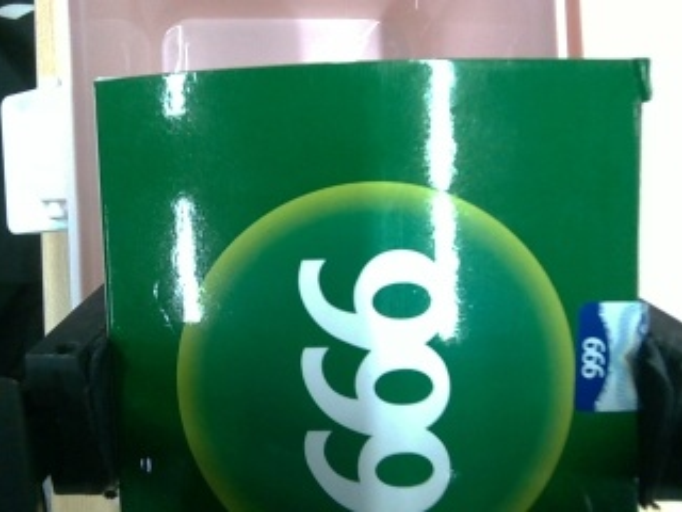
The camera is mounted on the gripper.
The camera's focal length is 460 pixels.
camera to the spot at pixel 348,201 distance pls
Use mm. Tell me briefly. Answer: The spot at pixel 348,201 sits about 65 millimeters away.
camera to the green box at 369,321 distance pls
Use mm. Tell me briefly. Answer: The green box at 369,321 sits about 67 millimeters away.
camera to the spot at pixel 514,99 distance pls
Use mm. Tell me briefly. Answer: The spot at pixel 514,99 sits about 65 millimeters away.
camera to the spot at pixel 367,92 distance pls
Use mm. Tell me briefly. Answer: The spot at pixel 367,92 sits about 64 millimeters away.
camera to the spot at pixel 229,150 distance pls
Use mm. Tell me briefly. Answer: The spot at pixel 229,150 sits about 65 millimeters away.
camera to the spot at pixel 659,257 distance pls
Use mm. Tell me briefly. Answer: The spot at pixel 659,257 sits about 311 millimeters away.
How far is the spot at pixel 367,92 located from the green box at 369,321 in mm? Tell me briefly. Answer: About 32 millimeters apart.
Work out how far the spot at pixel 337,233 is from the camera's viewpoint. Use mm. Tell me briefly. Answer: The depth is 66 millimeters.
